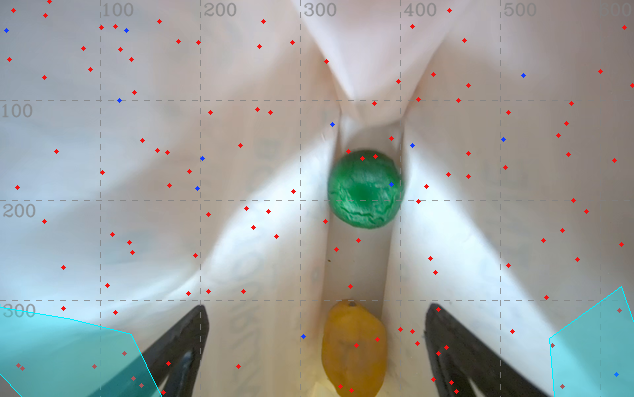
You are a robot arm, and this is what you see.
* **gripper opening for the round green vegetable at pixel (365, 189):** 64 mm
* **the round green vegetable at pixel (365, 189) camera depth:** 181 mm
